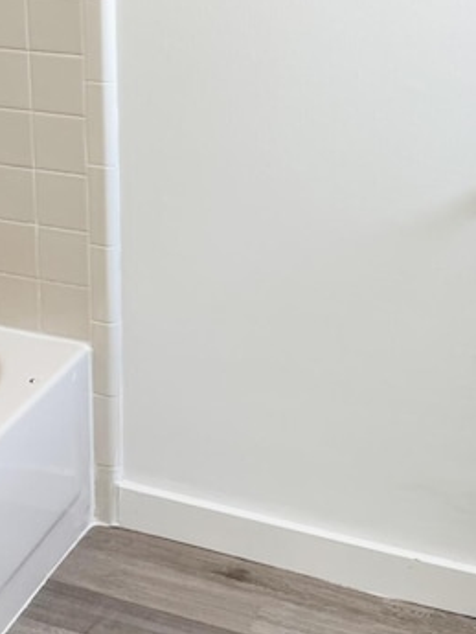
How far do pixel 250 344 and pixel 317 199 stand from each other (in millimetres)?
310

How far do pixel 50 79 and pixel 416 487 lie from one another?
97cm

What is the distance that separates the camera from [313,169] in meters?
1.91

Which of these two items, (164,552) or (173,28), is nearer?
(173,28)

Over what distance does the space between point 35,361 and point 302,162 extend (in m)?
0.63

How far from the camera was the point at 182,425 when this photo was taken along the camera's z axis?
2196 millimetres

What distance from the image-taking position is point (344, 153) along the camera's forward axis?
6.16 feet

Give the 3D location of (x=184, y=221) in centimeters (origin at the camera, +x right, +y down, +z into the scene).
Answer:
(-10, -17, 203)

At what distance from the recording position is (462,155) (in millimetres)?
1811

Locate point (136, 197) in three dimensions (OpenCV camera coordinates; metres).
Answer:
(-0.18, -0.22, 2.05)

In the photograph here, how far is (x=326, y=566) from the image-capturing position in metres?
2.18

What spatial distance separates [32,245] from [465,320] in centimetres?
81

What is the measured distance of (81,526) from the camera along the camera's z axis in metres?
2.29

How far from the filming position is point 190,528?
2.26 metres

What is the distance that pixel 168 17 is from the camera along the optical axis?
1.89 m

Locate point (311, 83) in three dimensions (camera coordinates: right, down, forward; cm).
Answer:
(12, -38, 185)

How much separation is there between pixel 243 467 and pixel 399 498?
0.30 meters

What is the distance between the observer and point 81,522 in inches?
90.2

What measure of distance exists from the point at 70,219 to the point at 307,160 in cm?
47
